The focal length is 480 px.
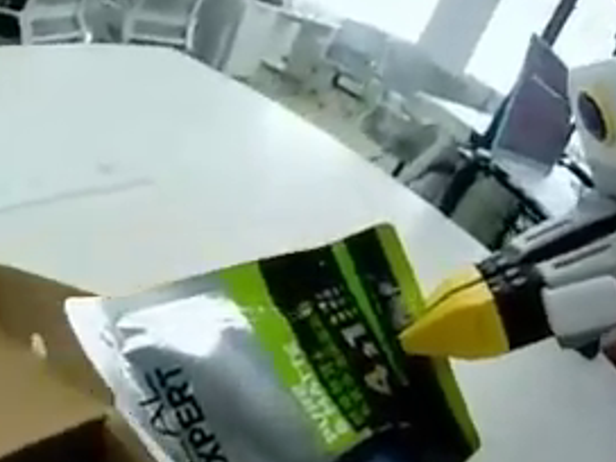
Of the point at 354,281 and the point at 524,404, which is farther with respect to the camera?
the point at 524,404

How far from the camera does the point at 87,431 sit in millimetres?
147

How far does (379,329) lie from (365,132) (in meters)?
2.600

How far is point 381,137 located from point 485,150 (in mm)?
1857

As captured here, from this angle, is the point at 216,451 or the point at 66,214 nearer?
the point at 216,451

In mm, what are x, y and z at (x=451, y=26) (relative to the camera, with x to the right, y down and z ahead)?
(1492, -2182, 4506)

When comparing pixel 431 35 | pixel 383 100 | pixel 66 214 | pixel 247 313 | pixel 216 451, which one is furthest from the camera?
pixel 431 35

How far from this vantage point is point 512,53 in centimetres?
422.7

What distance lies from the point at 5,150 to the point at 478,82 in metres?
4.587

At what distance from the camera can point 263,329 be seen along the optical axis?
0.162 metres

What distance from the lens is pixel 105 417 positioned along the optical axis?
15.1cm

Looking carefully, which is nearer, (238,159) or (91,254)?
(91,254)

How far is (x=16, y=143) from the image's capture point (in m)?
0.465

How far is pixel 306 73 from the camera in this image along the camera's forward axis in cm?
472.6

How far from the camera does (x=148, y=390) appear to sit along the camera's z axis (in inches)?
4.91

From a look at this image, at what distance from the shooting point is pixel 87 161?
481 millimetres

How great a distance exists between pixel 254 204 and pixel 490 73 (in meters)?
4.569

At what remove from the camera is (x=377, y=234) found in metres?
0.217

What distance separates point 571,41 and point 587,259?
4.676 meters

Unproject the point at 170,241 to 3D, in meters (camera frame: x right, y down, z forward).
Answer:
(-0.121, 0.007, 0.414)

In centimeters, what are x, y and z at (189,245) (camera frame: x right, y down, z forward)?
(-10.5, 1.1, 41.7)

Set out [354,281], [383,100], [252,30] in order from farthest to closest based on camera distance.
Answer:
[252,30] → [383,100] → [354,281]

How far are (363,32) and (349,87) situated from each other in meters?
0.585
